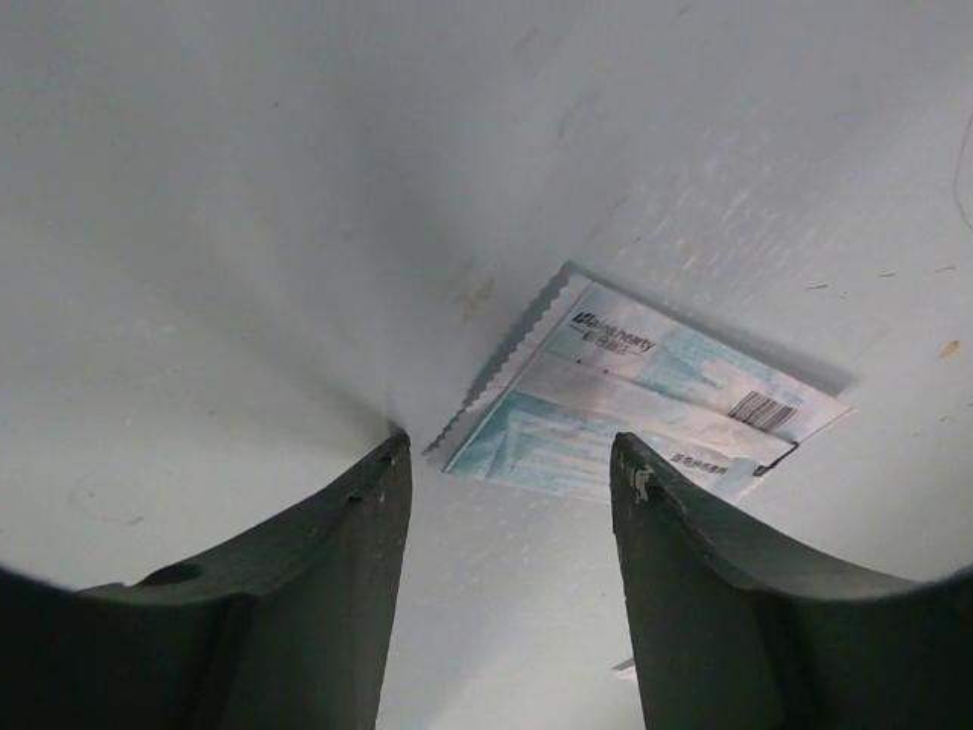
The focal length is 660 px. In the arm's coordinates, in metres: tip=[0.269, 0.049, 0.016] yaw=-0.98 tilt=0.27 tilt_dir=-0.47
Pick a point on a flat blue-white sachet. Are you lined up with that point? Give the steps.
Flat blue-white sachet: pixel (640, 403)
Going straight down, the gripper lands at: (500, 428)
Gap right in the image ~ 0.035 m
Gap up in the image ~ -0.001 m
Image right, in the arm's axes = (cos(yaw), sin(yaw)) = (cos(-0.98), sin(-0.98)) = (0.557, -0.830)
Image up, in the arm's axes = (-sin(yaw), cos(yaw)) = (0.830, 0.557)
Move = gap right * image right + gap up * image up = 0.035 * (0.557, -0.830) + (-0.001) * (0.830, 0.557) = (0.019, -0.030) m
Target = tip + move = (0.269, 0.049) + (0.019, -0.030) = (0.288, 0.019) m
Length of the move = sqrt(0.019**2 + (-0.030)**2) = 0.036 m
Lined up (within 0.02 m)? 0.036 >= 0.02, so no
